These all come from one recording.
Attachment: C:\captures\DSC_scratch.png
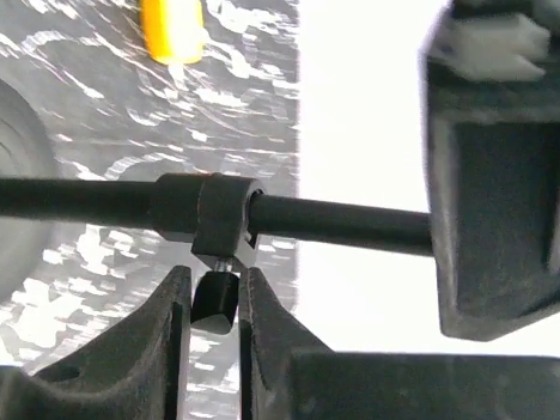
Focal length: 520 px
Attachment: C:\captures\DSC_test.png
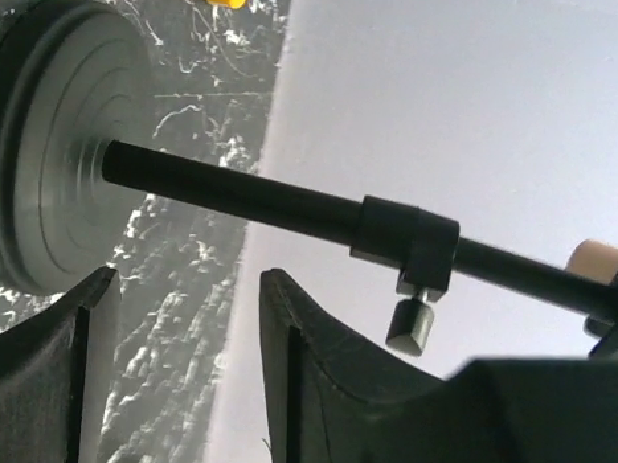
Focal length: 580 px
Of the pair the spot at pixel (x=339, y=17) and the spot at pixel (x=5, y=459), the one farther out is the spot at pixel (x=339, y=17).
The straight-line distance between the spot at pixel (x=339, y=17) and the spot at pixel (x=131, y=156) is five hundred eight millimetres.
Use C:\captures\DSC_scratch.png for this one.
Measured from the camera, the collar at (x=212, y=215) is one hundred forty-seven millimetres away.
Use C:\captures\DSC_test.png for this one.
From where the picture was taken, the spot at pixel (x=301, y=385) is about eighty-eight millimetres away.
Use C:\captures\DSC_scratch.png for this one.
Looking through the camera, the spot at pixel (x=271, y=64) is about five hundred fifty millimetres away.
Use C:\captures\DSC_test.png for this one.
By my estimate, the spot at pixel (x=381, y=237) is one hundred ninety-two millimetres from the camera.
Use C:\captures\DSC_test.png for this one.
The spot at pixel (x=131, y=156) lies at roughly two hundred two millimetres from the camera.
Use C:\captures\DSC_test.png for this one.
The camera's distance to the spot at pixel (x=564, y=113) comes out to six hundred sixty-three millimetres.
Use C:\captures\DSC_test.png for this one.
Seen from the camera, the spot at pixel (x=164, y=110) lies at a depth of three hundred fifteen millimetres.
